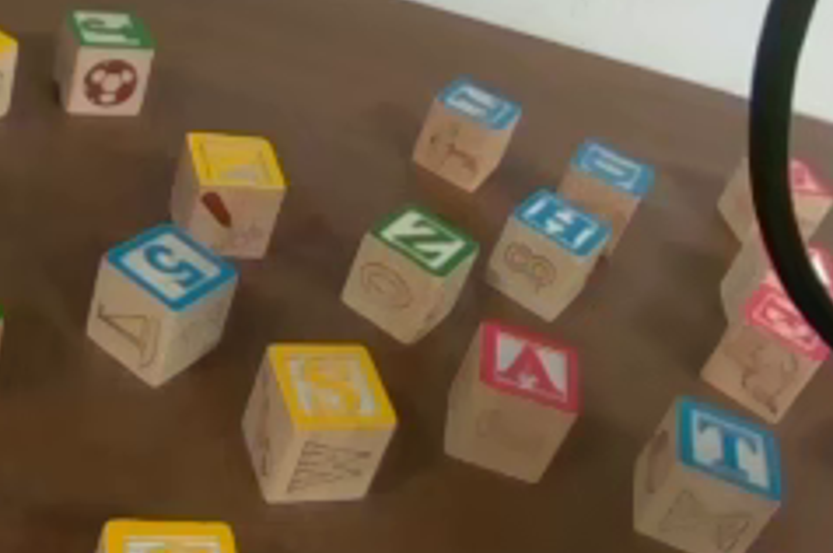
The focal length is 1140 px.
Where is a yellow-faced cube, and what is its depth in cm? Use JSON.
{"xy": [320, 411], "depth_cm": 29.8}
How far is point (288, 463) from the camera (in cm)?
29.9
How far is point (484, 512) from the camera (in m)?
0.325
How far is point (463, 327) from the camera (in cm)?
39.5
